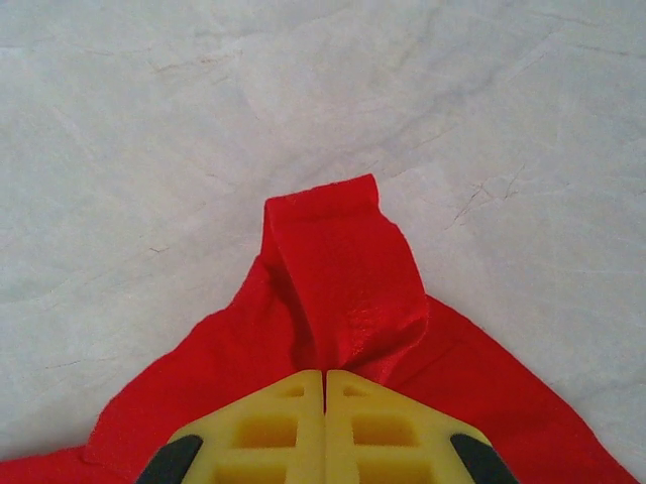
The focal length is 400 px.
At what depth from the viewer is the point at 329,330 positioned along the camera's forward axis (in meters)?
0.112

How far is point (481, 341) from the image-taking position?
19.8 centimetres

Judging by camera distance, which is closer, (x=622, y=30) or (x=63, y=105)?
(x=622, y=30)

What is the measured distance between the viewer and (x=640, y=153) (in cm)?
19.5

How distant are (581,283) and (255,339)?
16.2 centimetres

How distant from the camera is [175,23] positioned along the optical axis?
0.236 m

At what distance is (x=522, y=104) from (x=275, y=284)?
15.7cm

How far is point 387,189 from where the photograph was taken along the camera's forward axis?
212 millimetres

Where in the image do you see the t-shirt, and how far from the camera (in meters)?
(343, 273), 0.117 meters

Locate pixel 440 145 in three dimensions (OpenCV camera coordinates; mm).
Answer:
(65, -52, 209)

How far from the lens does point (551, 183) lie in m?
0.200

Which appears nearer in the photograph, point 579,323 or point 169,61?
point 579,323

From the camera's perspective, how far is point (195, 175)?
228 millimetres

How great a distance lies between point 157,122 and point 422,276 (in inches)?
6.93

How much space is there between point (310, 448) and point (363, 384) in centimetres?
2.4

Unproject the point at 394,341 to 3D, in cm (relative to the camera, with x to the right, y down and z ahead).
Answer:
(2.2, 2.8, 11.5)

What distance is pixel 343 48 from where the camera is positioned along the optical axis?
0.721 feet

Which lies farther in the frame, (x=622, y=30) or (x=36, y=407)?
(x=36, y=407)
